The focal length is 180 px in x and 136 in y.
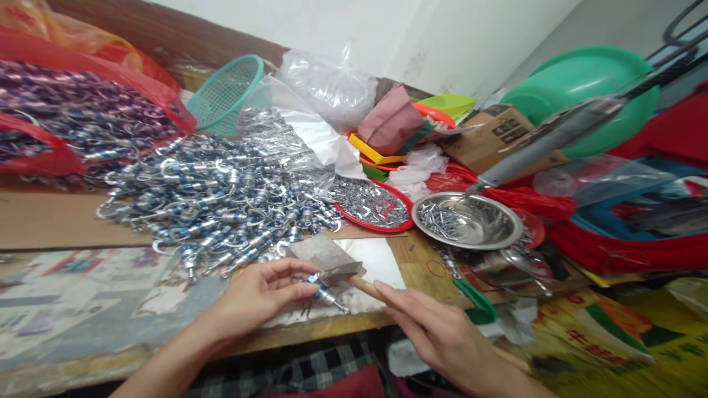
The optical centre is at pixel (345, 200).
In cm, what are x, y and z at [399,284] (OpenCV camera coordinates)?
(9.4, 19.3, 30.3)

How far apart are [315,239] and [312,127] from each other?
1.156 feet

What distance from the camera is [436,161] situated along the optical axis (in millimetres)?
492

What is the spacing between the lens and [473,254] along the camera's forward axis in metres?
0.40

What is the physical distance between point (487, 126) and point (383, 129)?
0.839ft

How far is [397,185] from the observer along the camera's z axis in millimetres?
531

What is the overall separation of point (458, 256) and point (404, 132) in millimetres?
403

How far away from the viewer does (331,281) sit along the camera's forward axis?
0.721ft

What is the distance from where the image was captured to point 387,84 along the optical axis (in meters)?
0.59

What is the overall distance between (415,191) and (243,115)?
0.48m

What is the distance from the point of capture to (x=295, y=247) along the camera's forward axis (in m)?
0.26

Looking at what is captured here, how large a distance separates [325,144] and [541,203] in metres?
0.58

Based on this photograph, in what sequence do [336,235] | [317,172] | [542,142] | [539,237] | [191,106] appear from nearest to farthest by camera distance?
[542,142], [336,235], [317,172], [539,237], [191,106]

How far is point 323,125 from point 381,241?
0.40 m

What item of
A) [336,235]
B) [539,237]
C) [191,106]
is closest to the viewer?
[336,235]

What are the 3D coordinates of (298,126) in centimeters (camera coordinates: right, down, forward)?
(-10.7, -22.7, 40.3)

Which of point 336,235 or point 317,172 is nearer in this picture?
point 336,235

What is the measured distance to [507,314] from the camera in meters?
0.56

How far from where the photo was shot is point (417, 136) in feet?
1.35

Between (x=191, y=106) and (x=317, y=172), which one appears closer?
(x=317, y=172)

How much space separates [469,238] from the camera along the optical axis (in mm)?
431

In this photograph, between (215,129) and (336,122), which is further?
(336,122)

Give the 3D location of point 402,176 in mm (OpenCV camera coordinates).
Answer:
(164, -93, 504)
